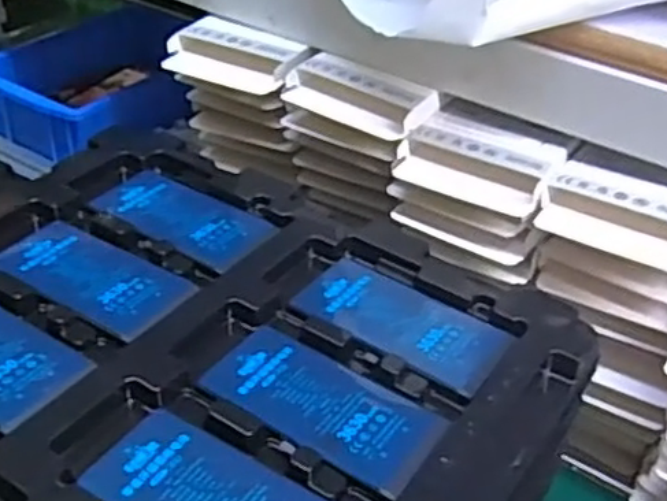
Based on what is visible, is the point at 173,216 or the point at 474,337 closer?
the point at 474,337

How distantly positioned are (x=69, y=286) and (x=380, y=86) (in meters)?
0.211

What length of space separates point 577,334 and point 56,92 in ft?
1.920

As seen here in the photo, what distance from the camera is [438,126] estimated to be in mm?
480

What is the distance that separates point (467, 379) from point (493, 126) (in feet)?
0.618

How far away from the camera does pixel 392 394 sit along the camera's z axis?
32.4 cm

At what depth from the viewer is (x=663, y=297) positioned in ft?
1.433

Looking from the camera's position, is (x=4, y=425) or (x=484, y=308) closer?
(x=4, y=425)

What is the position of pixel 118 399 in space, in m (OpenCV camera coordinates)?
(-0.079, 0.055, 0.311)

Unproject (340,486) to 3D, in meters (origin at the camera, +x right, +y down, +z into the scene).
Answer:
(0.002, 0.080, 0.287)

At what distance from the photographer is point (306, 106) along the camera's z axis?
0.485m

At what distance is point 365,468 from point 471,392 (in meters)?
0.059

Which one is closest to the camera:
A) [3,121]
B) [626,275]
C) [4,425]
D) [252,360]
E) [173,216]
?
[4,425]

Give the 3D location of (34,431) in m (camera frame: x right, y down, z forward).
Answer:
(-0.104, 0.063, 0.292)

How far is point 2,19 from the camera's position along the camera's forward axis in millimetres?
812

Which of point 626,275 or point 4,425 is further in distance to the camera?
point 626,275

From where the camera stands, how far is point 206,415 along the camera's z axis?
306mm

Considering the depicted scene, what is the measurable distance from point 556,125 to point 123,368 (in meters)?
0.268

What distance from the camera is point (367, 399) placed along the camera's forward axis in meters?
0.321

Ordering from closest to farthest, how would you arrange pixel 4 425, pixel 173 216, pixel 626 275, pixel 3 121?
pixel 4 425, pixel 173 216, pixel 626 275, pixel 3 121

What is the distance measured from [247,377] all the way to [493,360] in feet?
0.324

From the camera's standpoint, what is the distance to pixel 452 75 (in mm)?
469

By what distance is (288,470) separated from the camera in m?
0.290
